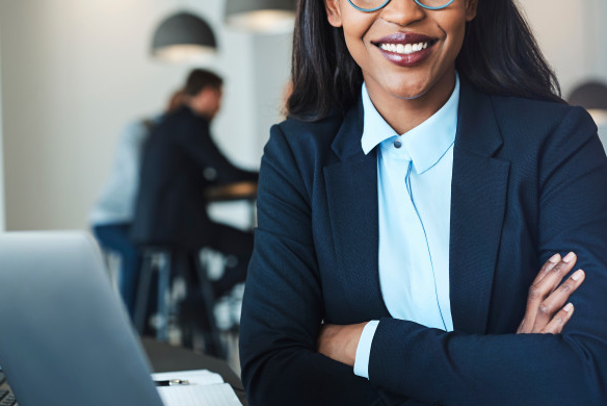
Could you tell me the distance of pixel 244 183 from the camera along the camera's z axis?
174 inches

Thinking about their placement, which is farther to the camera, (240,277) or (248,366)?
(240,277)

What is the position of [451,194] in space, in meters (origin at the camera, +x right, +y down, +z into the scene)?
(0.21, -0.01, 1.24)

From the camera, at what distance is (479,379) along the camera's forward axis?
3.39 feet

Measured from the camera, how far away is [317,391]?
1.11 metres

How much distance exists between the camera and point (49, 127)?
267 inches

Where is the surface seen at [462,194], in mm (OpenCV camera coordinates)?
(225, -13, 1230)

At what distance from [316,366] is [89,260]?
1.78ft

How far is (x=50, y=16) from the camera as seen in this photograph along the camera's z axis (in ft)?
22.3

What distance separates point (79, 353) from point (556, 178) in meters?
0.77

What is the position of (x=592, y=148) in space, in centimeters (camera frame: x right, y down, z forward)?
(41, -8, 125)

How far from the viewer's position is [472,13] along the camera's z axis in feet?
4.44

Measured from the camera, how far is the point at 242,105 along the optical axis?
7473 mm

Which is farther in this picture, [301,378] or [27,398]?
[301,378]

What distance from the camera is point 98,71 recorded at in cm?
697

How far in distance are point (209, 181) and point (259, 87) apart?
2930mm

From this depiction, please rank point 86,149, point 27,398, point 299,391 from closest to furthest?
point 27,398 → point 299,391 → point 86,149

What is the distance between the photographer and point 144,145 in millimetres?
4758

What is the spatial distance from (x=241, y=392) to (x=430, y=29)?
586 mm

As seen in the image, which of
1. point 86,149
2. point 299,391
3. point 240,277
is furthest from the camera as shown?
point 86,149

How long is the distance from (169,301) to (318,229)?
370cm

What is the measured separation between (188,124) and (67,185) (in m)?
2.67

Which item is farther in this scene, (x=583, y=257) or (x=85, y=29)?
(x=85, y=29)
